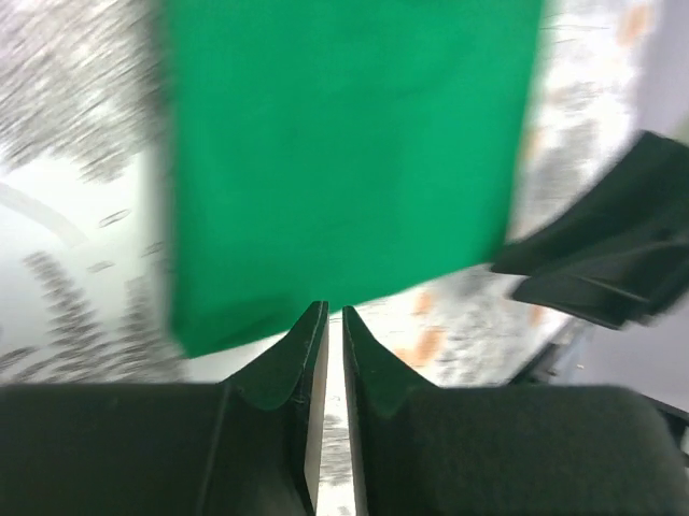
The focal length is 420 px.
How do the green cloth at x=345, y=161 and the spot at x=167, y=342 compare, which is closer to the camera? the spot at x=167, y=342
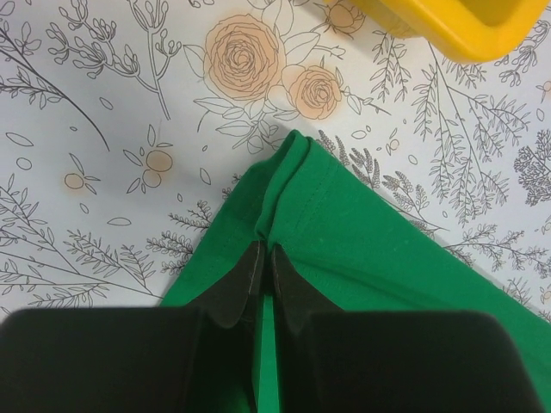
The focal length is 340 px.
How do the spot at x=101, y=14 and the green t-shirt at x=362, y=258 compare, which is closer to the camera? the spot at x=101, y=14
